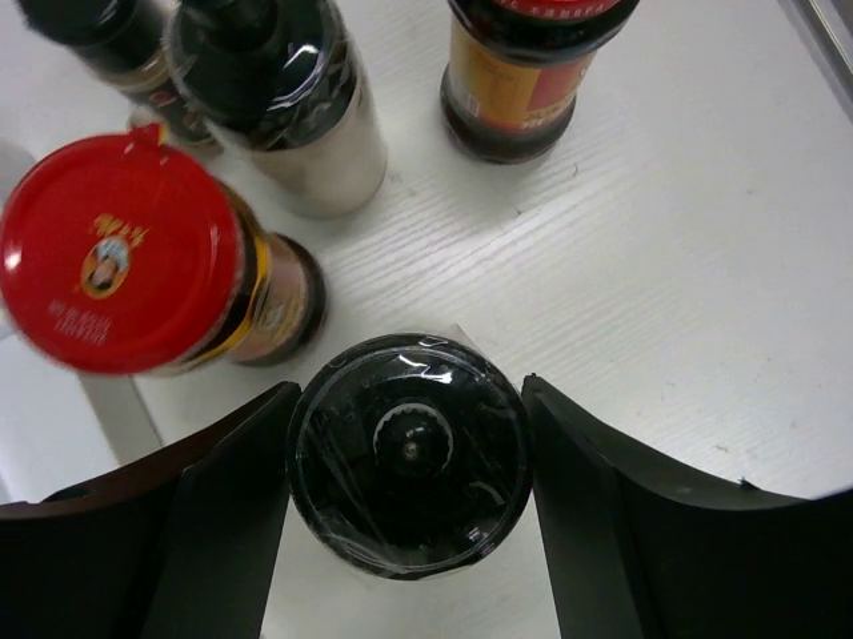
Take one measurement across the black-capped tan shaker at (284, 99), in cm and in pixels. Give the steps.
Physical size ≈ 5.8 cm
Endpoints: (208, 121), (364, 78)
Size in the image = √((364 − 208)² + (121 − 78)²) = 162 px
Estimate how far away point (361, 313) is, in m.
0.270
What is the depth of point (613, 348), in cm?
26.7
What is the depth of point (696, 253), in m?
0.269
